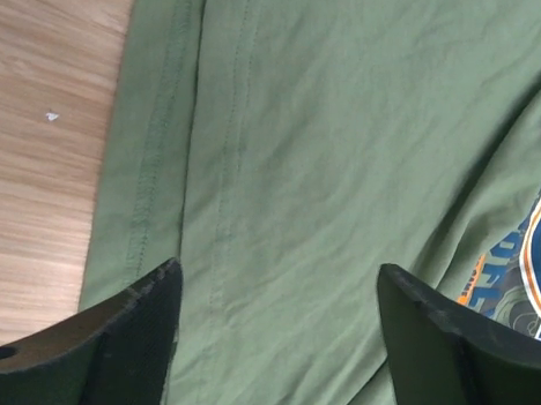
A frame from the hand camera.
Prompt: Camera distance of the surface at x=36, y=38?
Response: The distance between the lens and the surface at x=36, y=38 is 0.162 metres.

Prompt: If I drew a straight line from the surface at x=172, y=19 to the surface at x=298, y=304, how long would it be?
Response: The surface at x=298, y=304 lies at a distance from the surface at x=172, y=19 of about 0.153 metres.

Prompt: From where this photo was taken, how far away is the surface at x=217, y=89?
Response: Seen from the camera, the surface at x=217, y=89 lies at a depth of 0.194 metres.

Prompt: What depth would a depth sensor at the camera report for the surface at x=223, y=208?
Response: In camera coordinates, the surface at x=223, y=208 has a depth of 0.211 metres.

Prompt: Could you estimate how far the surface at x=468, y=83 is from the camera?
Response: The range from the camera to the surface at x=468, y=83 is 0.250 metres.

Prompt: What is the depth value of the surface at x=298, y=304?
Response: In camera coordinates, the surface at x=298, y=304 has a depth of 0.246 metres.

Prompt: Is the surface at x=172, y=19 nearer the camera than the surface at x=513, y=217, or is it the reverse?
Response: Weighing the surface at x=172, y=19 against the surface at x=513, y=217 for camera distance, the nearer is the surface at x=172, y=19.

